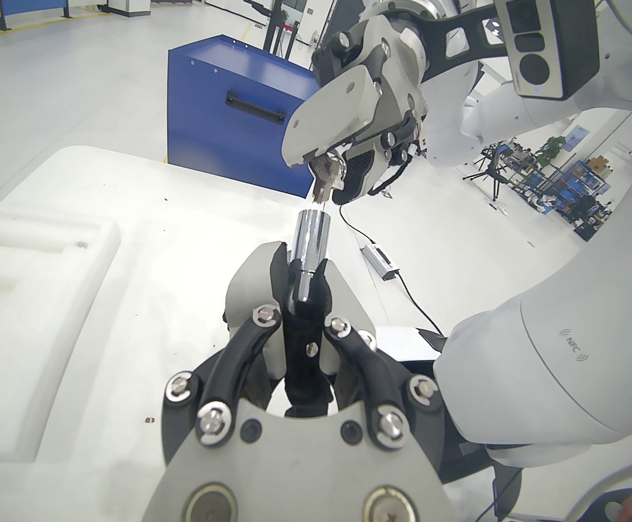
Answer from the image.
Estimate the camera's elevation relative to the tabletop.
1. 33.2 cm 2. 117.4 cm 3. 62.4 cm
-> 1. 33.2 cm
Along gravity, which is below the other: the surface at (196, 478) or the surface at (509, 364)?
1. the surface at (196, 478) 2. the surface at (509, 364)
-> 2. the surface at (509, 364)
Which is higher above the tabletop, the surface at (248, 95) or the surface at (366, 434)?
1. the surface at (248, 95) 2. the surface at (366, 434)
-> 2. the surface at (366, 434)
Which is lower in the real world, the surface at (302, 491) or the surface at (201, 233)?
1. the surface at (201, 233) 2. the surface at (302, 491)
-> 1. the surface at (201, 233)
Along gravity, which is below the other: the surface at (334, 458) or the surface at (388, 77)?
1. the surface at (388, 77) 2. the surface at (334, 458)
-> 2. the surface at (334, 458)
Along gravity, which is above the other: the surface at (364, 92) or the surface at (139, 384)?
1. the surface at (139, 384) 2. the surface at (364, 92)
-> 2. the surface at (364, 92)
